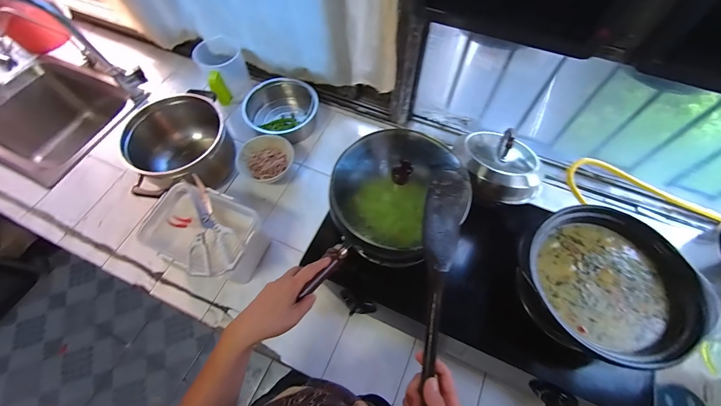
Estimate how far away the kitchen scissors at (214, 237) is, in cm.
63.1
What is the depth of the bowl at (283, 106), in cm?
91.0
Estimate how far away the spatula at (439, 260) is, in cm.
39.7
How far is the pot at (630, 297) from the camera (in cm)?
57.8
